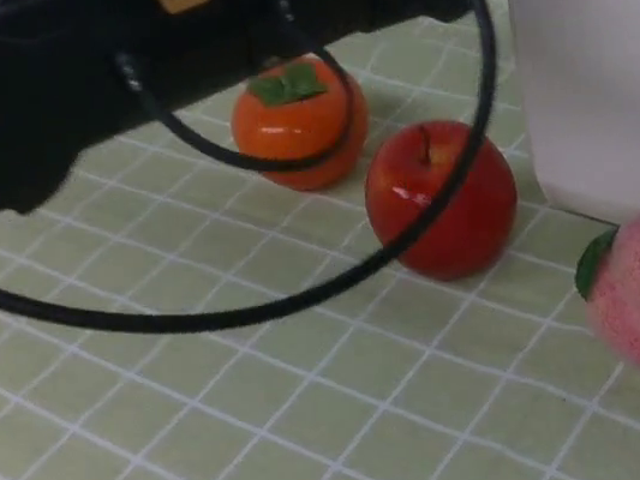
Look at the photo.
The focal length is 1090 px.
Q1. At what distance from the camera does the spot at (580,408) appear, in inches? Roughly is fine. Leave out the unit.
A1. 19

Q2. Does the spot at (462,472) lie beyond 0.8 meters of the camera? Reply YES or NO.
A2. NO

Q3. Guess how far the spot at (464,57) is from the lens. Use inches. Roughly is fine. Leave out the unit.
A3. 30

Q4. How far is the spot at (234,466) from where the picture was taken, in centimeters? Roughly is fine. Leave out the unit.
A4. 54

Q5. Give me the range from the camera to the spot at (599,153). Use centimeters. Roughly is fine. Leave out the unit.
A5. 52

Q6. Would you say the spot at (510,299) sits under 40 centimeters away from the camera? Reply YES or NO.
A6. NO

